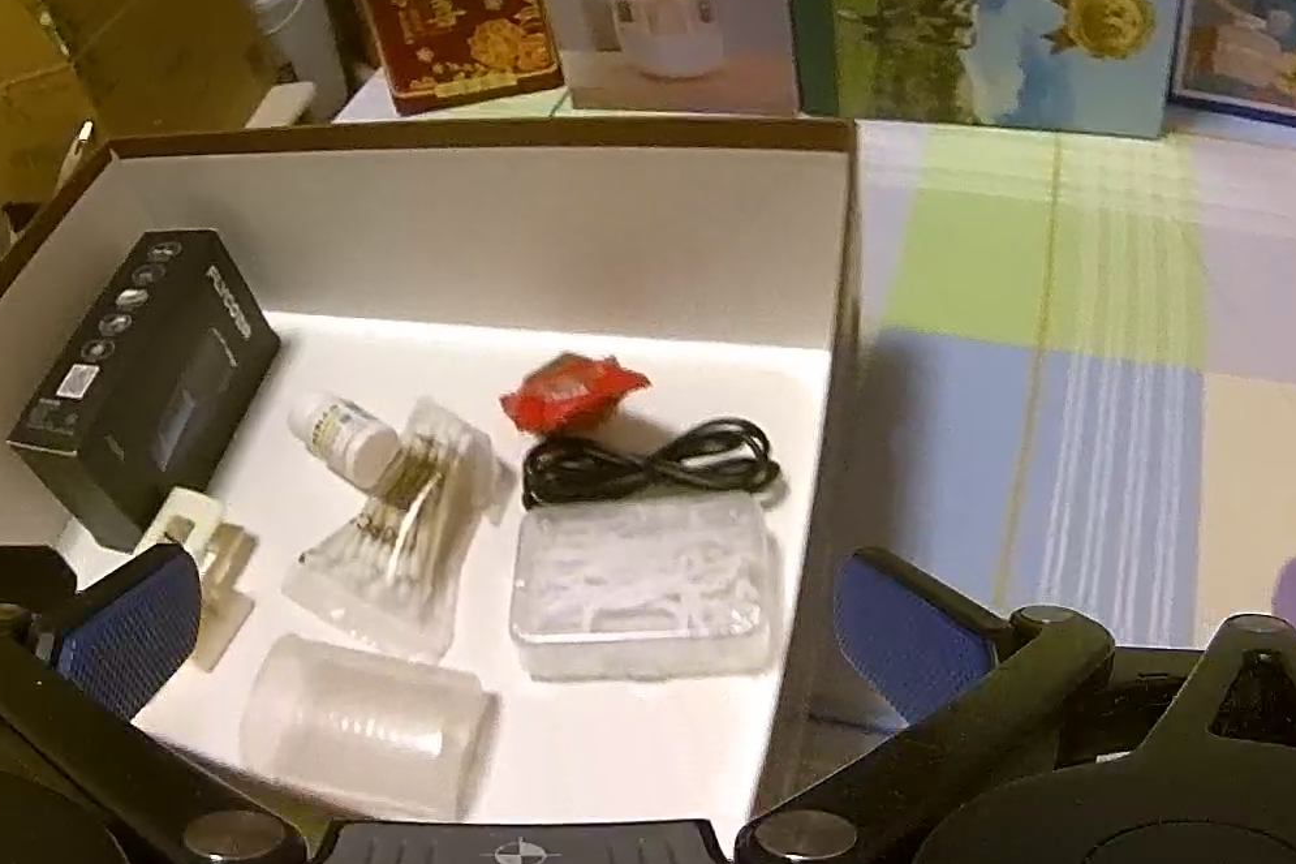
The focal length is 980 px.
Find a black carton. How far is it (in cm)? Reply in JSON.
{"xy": [151, 382], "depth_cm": 38.4}
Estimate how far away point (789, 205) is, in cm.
33.6
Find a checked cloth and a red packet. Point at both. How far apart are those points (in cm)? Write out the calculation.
Checked cloth: at (1172, 332), depth ≈ 34.8 cm
Red packet: at (567, 388), depth ≈ 35.6 cm
Offset across the image ≈ 26.1 cm
Depth offset = 35.6 − 34.8 = 0.8 cm
Distance = √(offset across the image² + depth offset²) = √(26.1² + 0.8²) = 26.1 cm
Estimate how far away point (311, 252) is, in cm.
44.1
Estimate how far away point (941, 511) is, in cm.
32.8
